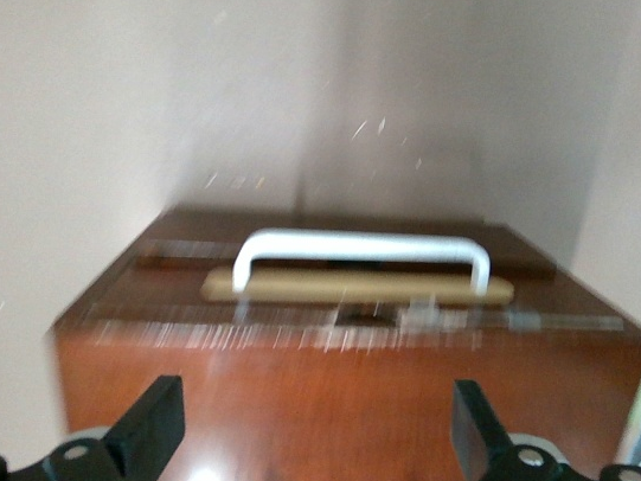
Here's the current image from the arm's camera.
Range to the spot at (308, 51) (meters)? Leave out the unit.

0.399

How far is the spot at (296, 177) from me, looking through this camera (meters)? Leave out the unit.

0.436

For this image, determine the depth of the spot at (532, 96). (in meters) Leave out the unit.

0.420

